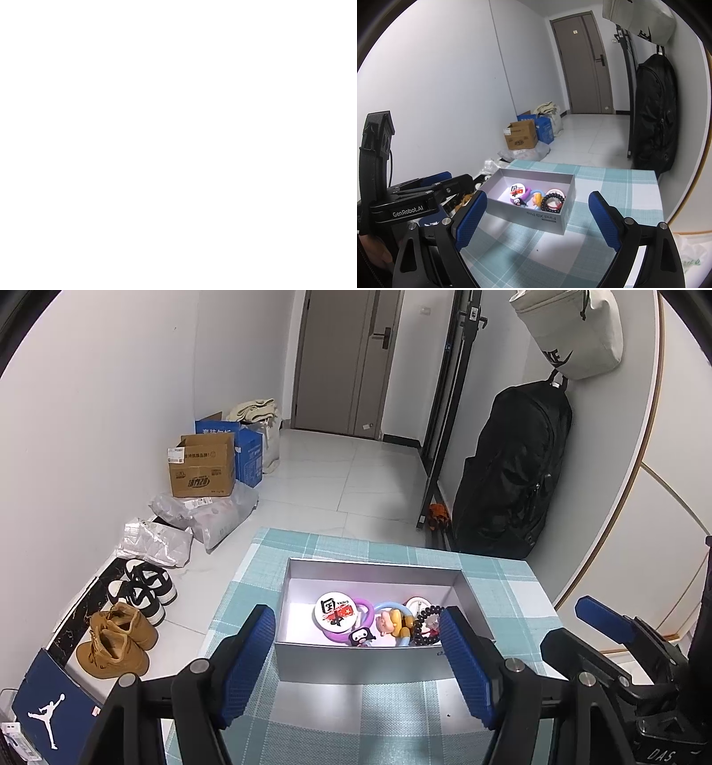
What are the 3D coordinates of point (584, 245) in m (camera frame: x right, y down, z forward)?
(0.073, 0.144, 0.169)

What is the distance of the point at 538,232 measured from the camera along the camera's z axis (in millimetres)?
214

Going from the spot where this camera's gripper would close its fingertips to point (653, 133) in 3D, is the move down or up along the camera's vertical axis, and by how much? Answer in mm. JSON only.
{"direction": "up", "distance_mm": 100}

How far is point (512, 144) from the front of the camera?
1249 millimetres

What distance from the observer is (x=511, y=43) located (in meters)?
1.171

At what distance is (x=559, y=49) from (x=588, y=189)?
8.571 ft

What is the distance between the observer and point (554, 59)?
202.0cm

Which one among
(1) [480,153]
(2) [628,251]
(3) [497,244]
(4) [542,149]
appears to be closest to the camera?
(2) [628,251]

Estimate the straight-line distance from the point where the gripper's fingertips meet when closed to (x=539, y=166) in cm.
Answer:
27.8

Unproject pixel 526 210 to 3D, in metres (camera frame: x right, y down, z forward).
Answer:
(-0.019, 0.087, 0.196)

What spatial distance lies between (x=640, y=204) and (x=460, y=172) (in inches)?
44.00

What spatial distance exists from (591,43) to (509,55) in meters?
1.505

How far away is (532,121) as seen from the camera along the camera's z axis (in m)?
1.228

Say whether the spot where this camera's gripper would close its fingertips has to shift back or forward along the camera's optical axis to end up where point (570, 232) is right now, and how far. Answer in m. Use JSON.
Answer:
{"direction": "forward", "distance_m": 0.071}

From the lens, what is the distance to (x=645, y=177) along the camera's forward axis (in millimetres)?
249

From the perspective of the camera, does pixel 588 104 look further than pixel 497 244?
Yes

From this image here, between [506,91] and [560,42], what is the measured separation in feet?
5.559

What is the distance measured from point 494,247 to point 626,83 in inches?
99.01

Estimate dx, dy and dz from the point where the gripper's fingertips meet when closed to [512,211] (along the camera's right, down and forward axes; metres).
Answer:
(-0.045, 0.061, 0.086)

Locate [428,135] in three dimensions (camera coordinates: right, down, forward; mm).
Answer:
(-754, -126, 705)

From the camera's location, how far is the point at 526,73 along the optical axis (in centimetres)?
148.5

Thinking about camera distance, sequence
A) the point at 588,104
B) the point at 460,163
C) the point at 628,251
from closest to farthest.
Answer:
the point at 628,251, the point at 460,163, the point at 588,104

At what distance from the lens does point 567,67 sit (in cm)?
209.6

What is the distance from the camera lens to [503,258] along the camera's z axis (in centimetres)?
17.3

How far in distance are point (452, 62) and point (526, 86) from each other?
36.94 inches

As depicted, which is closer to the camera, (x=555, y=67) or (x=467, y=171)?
(x=467, y=171)
